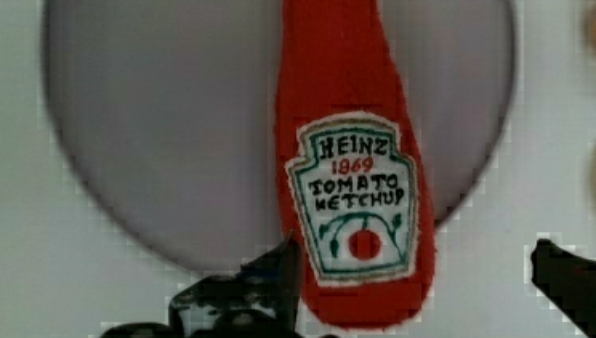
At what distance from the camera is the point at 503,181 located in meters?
0.264

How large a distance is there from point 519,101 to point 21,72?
26.9 cm

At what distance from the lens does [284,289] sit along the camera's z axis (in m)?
0.121

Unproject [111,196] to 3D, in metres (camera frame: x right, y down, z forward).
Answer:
(-0.098, 0.014, 0.267)

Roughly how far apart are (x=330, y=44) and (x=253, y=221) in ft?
0.339

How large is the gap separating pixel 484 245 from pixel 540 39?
117 millimetres

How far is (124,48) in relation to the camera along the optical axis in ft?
0.875

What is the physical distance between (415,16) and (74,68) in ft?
0.604

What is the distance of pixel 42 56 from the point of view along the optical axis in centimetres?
27.2

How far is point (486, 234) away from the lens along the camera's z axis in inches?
10.34

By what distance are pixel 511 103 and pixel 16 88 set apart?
26.7 cm

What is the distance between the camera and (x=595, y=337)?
0.130 meters

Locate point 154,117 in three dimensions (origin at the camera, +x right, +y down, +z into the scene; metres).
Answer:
(-0.076, -0.027, 0.267)

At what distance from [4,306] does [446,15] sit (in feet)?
0.927

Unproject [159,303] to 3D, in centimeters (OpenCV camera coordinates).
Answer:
(-7.3, 7.1, 26.6)

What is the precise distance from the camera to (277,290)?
117 mm

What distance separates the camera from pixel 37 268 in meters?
0.270

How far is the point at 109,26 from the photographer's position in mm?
267
